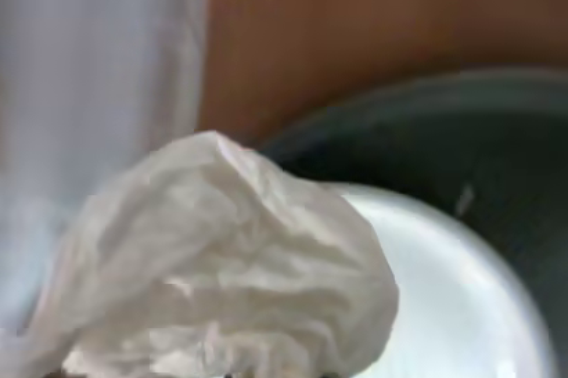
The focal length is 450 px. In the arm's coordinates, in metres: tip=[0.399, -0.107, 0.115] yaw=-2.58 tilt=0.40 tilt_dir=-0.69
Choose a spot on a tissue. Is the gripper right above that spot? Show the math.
Tissue: at (214, 274)
Where the gripper would land: (314, 231)
Offset right in the image ≈ -0.015 m
Offset up in the image ≈ 0.012 m, after correcting for the viewing angle (in raw pixels, the point is below the landing spot)
Image right, in the arm's axes = (cos(yaw), sin(yaw)) = (cos(-2.58), sin(-2.58)) = (-0.846, -0.533)
Image up, in the arm's axes = (-sin(yaw), cos(yaw)) = (0.533, -0.846)
Move = offset right × image right + offset up × image up = -0.015 × (-0.846, -0.533) + 0.012 × (0.533, -0.846) = (0.019, -0.002) m
Goal = tip + move = (0.399, -0.107) + (0.019, -0.002) = (0.418, -0.109) m
Distance to move = √(0.019² + (-0.002)²) = 0.019 m
Lined up (within 0.02 m)? 0.019 < 0.02, so yes
